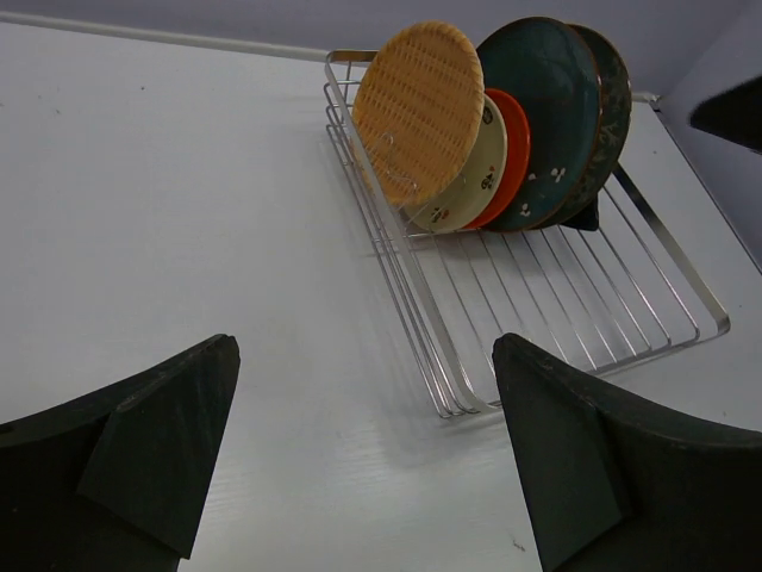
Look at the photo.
**Question:** side-to-side offset of the wider plate near <538, 60> from fingertips
A rough figure will do. Reply in plain English.
**Answer:** 16cm to the right.

**Question:** how far is the hand from the orange plate near <517, 125> at the finger tips
A rough figure will do. Reply in plain English.
**Answer:** The gap is 38cm.

**Question:** How far should the hand move laterally to line up with the smallest plate near <469, 193>? A rough figure will do. Reply in plain English.
**Answer:** Should be 9cm to the right.

**Question:** How much does the wrist need to advance for the fingertips to be even with the smallest plate near <469, 193>? A rough figure will do. Reply in plain English.
**Answer:** Approximately 30cm.

**Question:** Would the gripper still be short of the wider plate near <538, 60> after advancing 70cm in the direction it points? Return a boolean.
**Answer:** false

